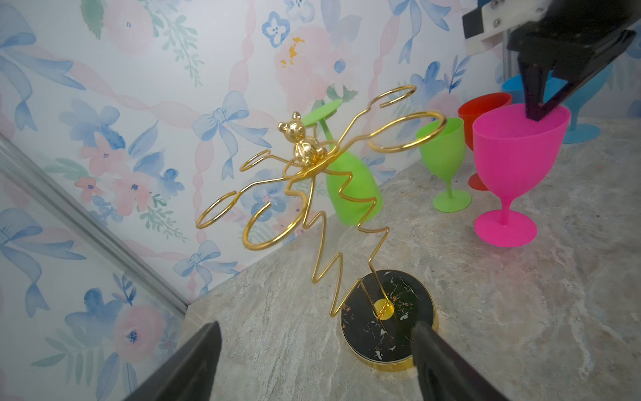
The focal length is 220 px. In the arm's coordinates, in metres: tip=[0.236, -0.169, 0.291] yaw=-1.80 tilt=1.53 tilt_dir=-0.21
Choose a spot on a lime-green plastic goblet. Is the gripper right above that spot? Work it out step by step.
Lime-green plastic goblet: pixel (444, 151)
Going straight down, the gripper lands: below the image
Gap right in the image ≈ 0.211 m
Gap up in the image ≈ 0.350 m
Image right, in the arm's axes = (cos(yaw), sin(yaw)) = (cos(-1.80), sin(-1.80)) = (-0.227, -0.974)
Image up, in the arm's axes = (-sin(yaw), cos(yaw)) = (0.974, -0.227)
Move = gap right * image right + gap up * image up = 0.211 * (-0.227, -0.974) + 0.350 * (0.974, -0.227) = (0.293, -0.285) m
Target = tip + move = (0.236, -0.169) + (0.293, -0.285) = (0.529, -0.454) m
Length of the move = sqrt(0.293^2 + (-0.285)^2) = 0.409 m
Lined up (within 0.02 m)? 0.409 >= 0.02, so no
